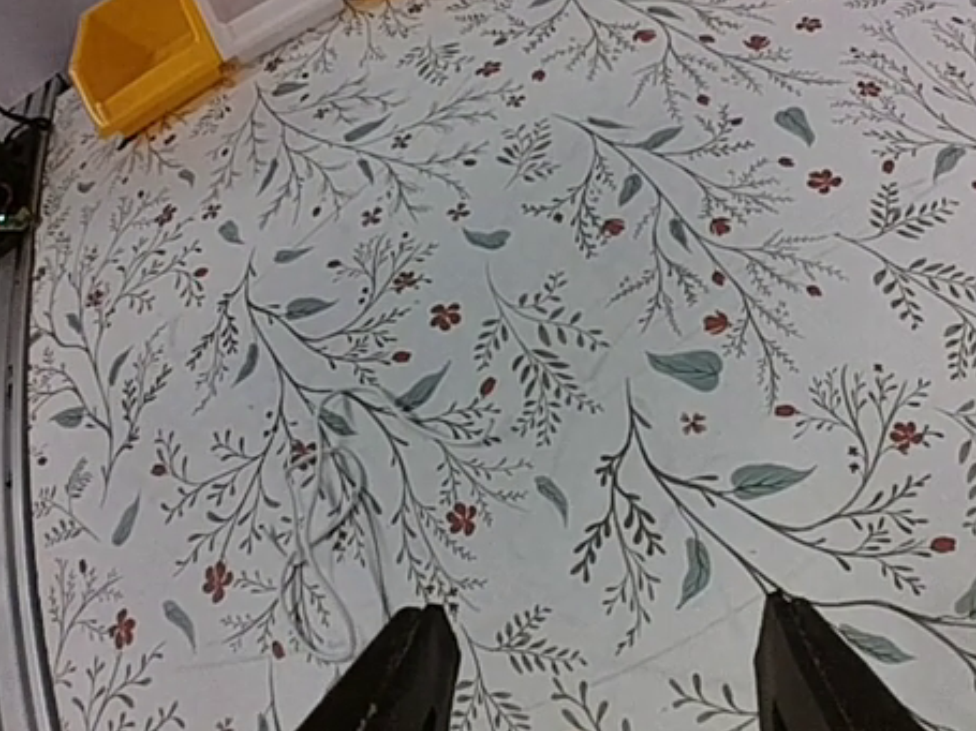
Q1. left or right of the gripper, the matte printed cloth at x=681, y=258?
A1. Right

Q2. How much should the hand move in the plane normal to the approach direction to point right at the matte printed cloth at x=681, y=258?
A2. Right: 4.2 cm, then down: 5.7 cm

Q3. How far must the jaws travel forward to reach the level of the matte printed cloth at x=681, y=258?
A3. 25.1 cm

